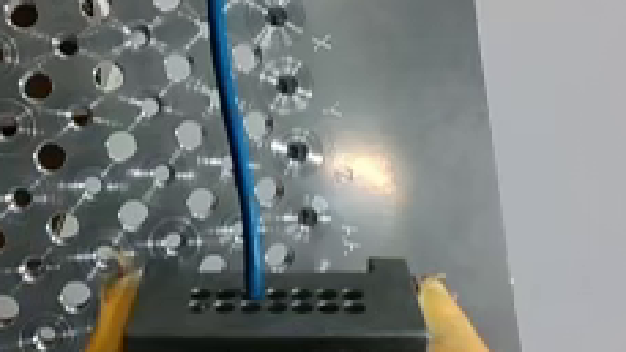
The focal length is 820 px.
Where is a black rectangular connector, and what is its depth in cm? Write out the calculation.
Position in the image: (334, 336)
Edge pixels: (126, 329), (424, 325)
Apparent size = √((424 - 126)² + (329 - 325)²) = 298 px
True size ≈ 3.9 cm
Depth = focal length · true size / apparent size = 820 · 3.9 / 298 = 10.7 cm
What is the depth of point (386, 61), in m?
0.246
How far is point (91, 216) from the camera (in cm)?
23.2
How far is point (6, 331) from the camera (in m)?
0.229
